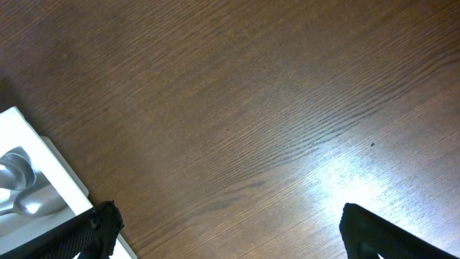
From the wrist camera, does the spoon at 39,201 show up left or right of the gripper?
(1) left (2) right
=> 1
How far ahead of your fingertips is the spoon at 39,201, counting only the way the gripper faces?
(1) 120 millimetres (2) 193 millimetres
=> 1
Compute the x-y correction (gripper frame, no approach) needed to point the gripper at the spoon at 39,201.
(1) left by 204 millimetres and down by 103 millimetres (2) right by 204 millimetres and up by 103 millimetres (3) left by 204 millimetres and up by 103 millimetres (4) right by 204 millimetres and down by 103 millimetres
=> 1
